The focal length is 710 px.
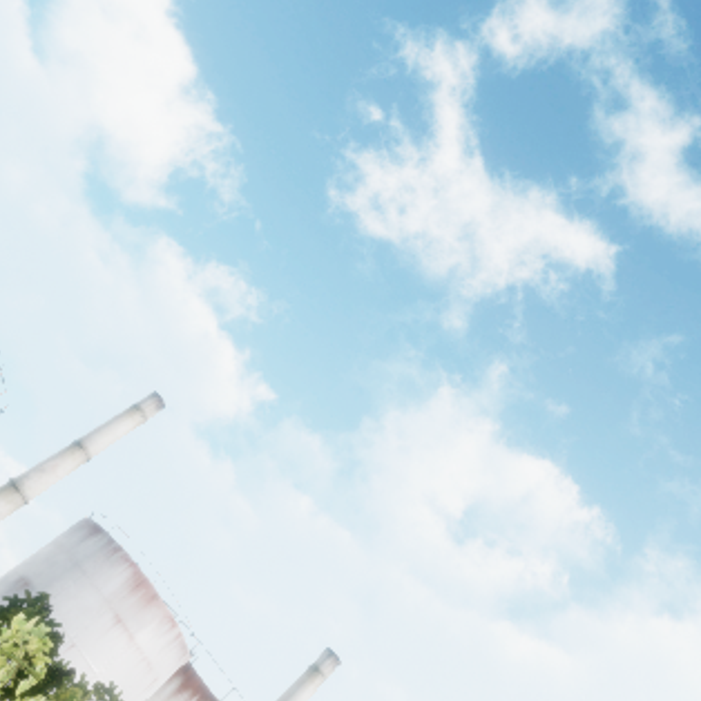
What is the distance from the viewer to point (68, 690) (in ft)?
78.1

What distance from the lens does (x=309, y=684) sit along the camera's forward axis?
55.0 m

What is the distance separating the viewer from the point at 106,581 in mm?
49126

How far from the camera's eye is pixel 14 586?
49.0 meters

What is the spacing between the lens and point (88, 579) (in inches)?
1931

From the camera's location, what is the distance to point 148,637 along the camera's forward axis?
49.4 m

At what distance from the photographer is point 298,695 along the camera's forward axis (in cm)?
5440

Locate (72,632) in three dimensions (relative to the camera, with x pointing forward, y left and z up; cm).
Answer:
(4716, 1774, -1781)

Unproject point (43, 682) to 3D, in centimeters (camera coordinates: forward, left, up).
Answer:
(2189, 905, -967)

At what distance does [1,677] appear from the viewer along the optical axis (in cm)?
2181

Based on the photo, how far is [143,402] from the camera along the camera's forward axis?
178 ft
